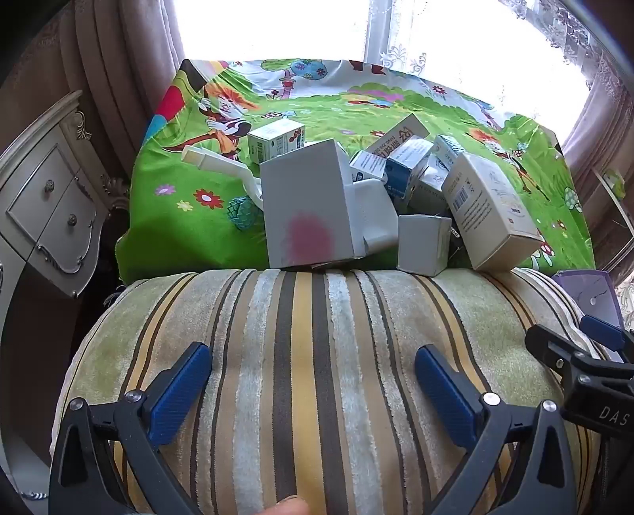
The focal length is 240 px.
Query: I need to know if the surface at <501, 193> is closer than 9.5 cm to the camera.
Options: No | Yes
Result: No
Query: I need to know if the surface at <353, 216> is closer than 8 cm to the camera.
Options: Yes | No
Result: No
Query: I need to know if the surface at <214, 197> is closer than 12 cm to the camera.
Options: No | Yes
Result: No
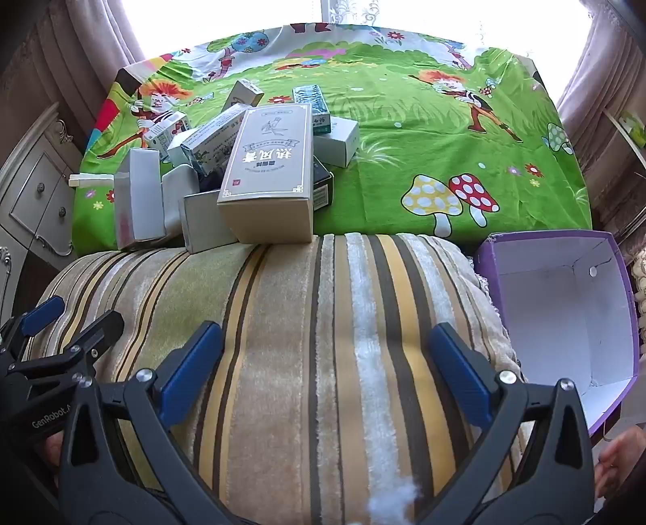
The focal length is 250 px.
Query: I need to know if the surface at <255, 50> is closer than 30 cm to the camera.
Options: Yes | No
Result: No
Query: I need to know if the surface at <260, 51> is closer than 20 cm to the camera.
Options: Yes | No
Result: No
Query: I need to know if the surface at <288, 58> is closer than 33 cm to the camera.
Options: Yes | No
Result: No
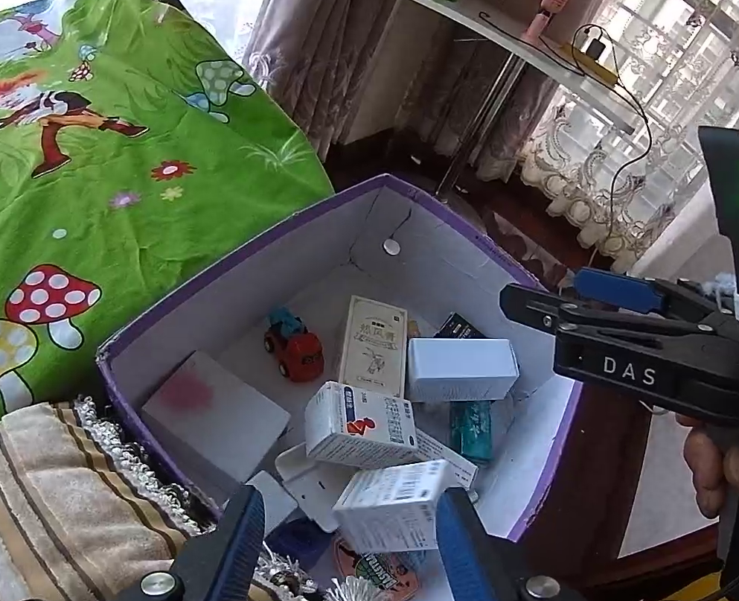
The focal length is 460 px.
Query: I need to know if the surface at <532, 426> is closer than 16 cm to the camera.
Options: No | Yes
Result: No
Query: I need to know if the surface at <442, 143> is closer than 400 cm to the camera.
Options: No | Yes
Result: Yes
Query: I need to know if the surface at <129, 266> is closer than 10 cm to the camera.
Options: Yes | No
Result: No
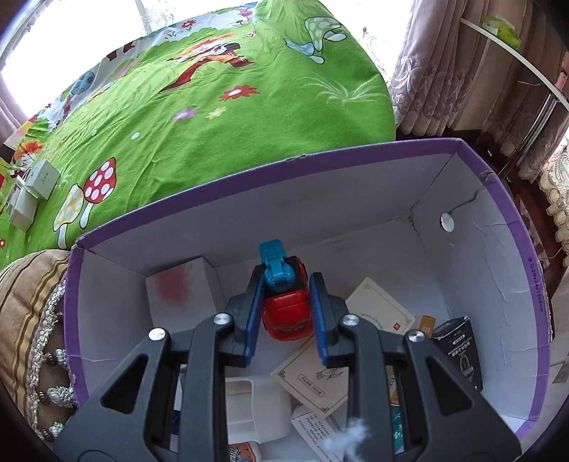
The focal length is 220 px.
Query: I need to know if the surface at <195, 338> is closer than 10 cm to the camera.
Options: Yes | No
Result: Yes
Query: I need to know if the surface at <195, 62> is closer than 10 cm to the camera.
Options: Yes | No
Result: No
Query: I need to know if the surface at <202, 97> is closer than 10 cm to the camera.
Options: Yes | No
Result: No
